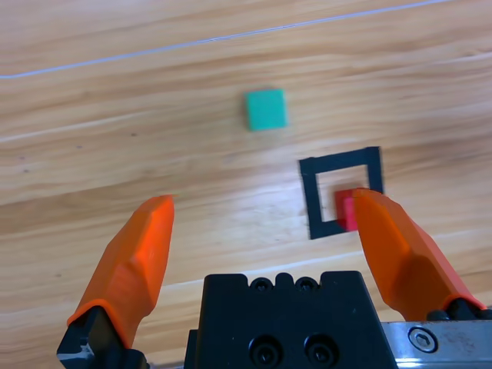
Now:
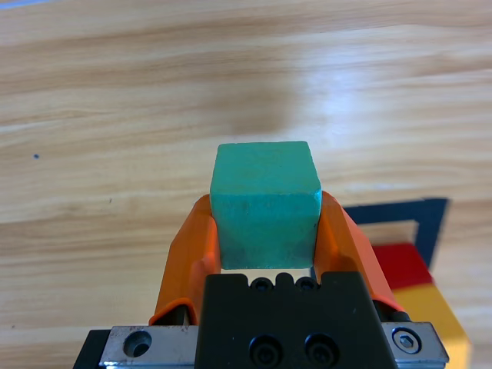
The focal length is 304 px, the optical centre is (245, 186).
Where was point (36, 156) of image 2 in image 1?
[133, 134]
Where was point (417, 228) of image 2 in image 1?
[367, 169]
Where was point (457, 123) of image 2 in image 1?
[369, 100]
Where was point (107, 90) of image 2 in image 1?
[184, 92]
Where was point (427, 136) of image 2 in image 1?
[356, 108]
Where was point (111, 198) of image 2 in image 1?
[176, 161]
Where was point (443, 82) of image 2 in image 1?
[355, 79]
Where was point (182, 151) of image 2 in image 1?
[222, 126]
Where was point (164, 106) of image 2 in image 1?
[214, 99]
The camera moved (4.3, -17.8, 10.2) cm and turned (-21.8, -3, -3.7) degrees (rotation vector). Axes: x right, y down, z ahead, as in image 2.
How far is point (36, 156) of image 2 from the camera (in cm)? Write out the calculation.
Match in image 1: (133, 134)
Lens distortion: small
With the camera's turn undone = (133, 134) rotated by (21.8, 3, 3.7) degrees = (143, -6)
Disparity in y = -6 - 156 = -162 px
Pixels from centre = -6 - 186 = -192 px
Depth = (focal length · move down - pixels from centre · move ahead) / disparity = (304 · (-17.8) - (-192) · 10.2) / (-162) = (-5411.2 - (-1958.4)) / (-162) = -3452.8 / (-162) = 21.3 cm
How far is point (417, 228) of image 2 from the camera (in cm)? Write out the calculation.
Match in image 1: (367, 169)
Lens distortion: small
With the camera's turn undone = (367, 169) rotated by (21.8, 3, 3.7) degrees = (404, 52)
Disparity in y = 52 - 228 = -176 px
Pixels from centre = 52 - 186 = -134 px
Depth = (focal length · move down - pixels from centre · move ahead) / disparity = (304 · (-17.8) - (-134) · 10.2) / (-176) = (-5411.2 - (-1366.8)) / (-176) = -4044.4 / (-176) = 23.0 cm
